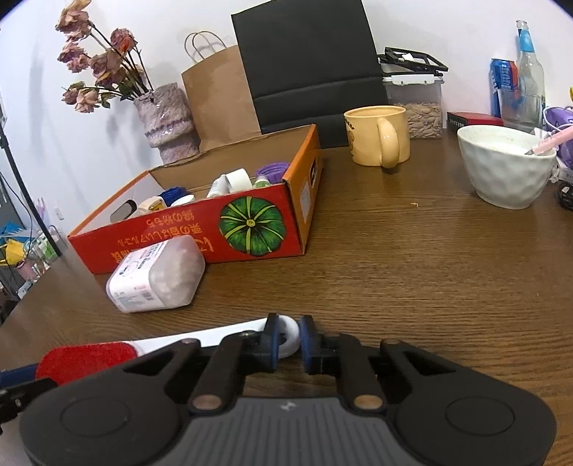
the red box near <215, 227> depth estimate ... 9.2in
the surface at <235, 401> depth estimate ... 2.2in
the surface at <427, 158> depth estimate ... 14.2in
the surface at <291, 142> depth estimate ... 15.8in
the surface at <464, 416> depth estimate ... 1.6in
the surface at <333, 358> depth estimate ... 3.5in
